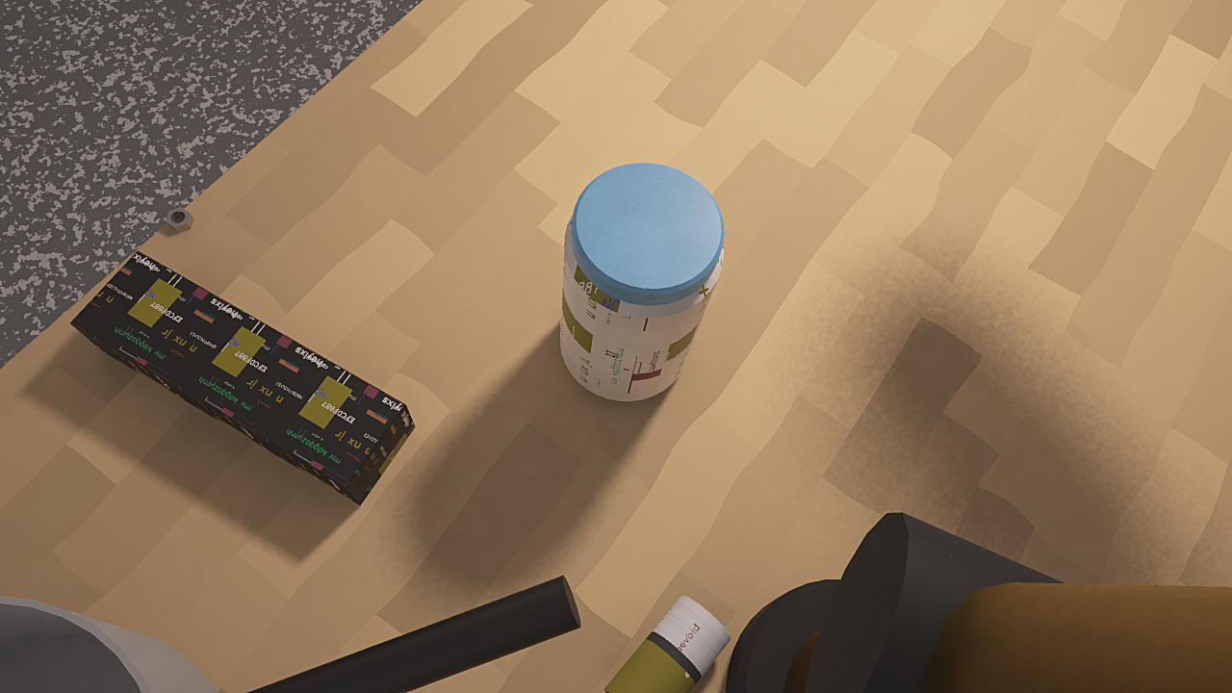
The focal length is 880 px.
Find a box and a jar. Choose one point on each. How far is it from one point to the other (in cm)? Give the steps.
Box: pixel (247, 375), depth ~ 46.4 cm
Jar: pixel (637, 278), depth ~ 39.3 cm
Gap in the image plane ~ 20.9 cm
Depth gap = 46.4 - 39.3 = 7.1 cm
Total distance = sqrt(gap in the image plane**2 + depth gap**2) = sqrt(20.9**2 + 7.1**2) = 22.1 cm
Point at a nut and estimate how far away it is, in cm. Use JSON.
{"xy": [176, 216], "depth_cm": 54.0}
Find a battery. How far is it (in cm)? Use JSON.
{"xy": [673, 653], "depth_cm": 43.1}
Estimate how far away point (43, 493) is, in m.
0.471
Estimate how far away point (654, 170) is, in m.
0.417
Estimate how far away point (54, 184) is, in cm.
132.9
